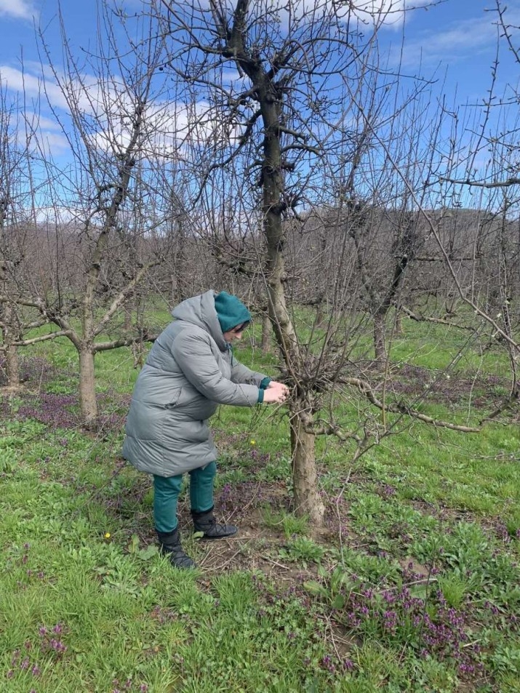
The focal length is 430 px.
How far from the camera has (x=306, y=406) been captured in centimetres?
299

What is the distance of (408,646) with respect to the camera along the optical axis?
2408 mm

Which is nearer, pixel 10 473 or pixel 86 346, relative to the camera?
pixel 10 473

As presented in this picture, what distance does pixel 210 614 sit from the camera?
2586 mm

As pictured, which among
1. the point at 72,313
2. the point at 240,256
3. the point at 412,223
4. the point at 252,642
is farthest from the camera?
the point at 72,313

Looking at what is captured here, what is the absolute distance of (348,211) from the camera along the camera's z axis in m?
2.67

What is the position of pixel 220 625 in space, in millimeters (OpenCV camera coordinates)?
(-231, 1616, 2482)

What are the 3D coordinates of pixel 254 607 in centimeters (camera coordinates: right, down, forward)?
(-3, 159, 262)

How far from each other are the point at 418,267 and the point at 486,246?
1.77m

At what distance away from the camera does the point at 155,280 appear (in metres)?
4.66

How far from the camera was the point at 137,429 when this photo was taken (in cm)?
289

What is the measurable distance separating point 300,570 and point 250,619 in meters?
0.56

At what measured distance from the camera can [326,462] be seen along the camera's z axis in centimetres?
471

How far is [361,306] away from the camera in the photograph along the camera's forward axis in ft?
9.43

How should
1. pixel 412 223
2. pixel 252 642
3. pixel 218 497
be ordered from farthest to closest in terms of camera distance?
pixel 412 223 > pixel 218 497 > pixel 252 642

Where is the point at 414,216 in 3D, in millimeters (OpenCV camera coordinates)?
(2557, -2159, 7117)

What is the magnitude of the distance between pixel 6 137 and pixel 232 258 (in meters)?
5.22

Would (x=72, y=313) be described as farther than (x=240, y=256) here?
Yes

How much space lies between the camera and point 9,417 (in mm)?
5957

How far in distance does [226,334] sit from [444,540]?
7.57 feet

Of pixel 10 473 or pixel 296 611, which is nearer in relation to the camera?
pixel 296 611

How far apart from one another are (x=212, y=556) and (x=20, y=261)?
18.3 feet

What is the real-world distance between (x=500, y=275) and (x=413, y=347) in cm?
113
